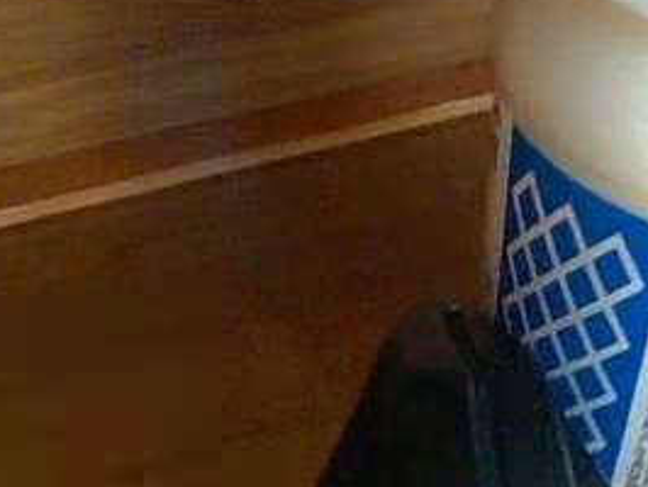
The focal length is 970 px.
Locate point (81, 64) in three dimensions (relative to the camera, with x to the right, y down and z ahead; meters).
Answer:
(-0.047, -0.035, 0.189)

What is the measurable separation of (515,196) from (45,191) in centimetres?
12.6

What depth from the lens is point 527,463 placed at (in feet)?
0.25

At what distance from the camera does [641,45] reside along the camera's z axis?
0.07m

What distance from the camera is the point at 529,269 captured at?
0.314 ft

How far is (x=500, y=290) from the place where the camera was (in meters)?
0.10

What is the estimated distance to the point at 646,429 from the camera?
0.310ft

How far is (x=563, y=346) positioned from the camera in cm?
9.4

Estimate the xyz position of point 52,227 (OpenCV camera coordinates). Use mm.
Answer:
(-53, -3, 192)

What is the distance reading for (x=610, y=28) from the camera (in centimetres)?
7.7

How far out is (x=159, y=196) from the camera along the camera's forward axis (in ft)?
0.64

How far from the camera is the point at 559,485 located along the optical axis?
74 mm

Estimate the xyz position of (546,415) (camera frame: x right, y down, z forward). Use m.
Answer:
(0.020, 0.015, 0.084)
